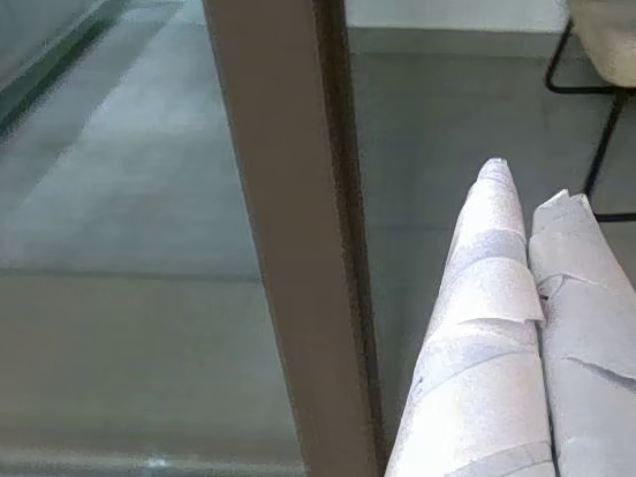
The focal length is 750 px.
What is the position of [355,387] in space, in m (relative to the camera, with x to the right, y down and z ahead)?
(0.043, 0.168, 0.840)

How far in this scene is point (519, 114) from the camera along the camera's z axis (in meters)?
1.88

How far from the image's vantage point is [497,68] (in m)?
2.05

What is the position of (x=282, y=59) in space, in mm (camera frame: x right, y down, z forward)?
(-24, -137, 603)

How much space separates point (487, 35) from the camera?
7.109ft

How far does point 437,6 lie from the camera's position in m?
2.17

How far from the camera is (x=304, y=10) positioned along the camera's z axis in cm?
57.4

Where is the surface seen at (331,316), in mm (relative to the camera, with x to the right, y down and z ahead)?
(16, 80, 774)

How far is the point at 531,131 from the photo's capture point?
1.81 metres

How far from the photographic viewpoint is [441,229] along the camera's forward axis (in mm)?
1600

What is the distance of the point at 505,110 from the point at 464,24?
1.313 ft

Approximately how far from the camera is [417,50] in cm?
216.3

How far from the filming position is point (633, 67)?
1.31m
